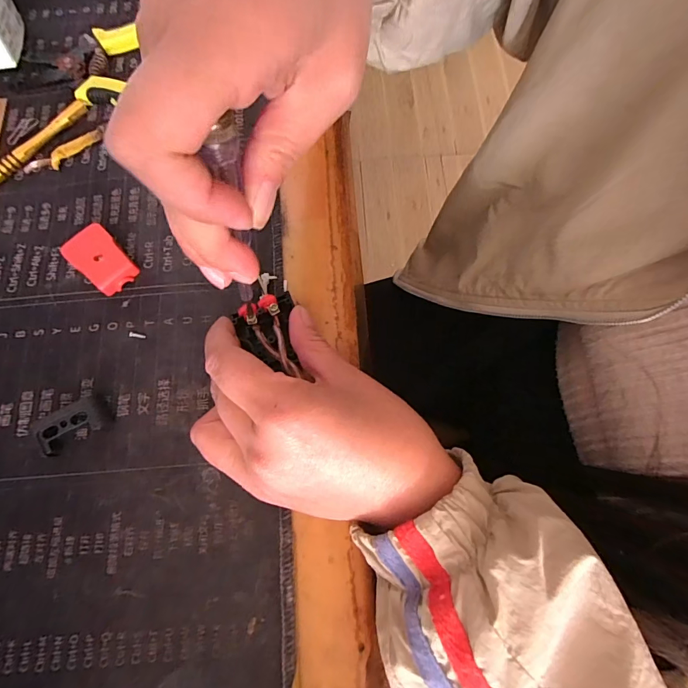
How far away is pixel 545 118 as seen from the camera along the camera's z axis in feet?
0.810

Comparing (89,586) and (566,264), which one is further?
(566,264)

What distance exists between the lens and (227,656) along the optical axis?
192mm

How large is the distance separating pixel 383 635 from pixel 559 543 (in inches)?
3.42

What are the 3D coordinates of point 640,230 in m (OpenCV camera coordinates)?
(0.148, -0.057, 0.204)

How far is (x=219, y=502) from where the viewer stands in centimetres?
21.5

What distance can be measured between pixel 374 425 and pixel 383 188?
3.715 feet

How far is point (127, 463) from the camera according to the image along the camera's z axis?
0.221m

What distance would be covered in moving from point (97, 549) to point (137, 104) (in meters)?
0.213

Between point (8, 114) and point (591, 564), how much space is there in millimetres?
457

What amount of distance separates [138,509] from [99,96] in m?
0.292

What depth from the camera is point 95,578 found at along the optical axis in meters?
0.204

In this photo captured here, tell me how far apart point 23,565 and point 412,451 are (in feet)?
0.688

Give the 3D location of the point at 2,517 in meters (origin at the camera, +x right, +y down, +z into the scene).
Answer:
(-0.185, 0.094, 0.213)

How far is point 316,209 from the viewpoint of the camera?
274mm

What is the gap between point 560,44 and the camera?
0.218 meters

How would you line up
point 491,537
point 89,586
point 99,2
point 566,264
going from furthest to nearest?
point 99,2 > point 566,264 > point 89,586 > point 491,537

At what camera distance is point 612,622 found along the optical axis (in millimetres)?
155

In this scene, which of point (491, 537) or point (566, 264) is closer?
point (491, 537)

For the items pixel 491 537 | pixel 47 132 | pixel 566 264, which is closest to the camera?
pixel 491 537

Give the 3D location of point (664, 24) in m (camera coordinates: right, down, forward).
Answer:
(0.144, -0.144, 0.184)

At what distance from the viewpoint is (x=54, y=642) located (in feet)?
0.642

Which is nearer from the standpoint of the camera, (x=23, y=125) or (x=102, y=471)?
(x=102, y=471)
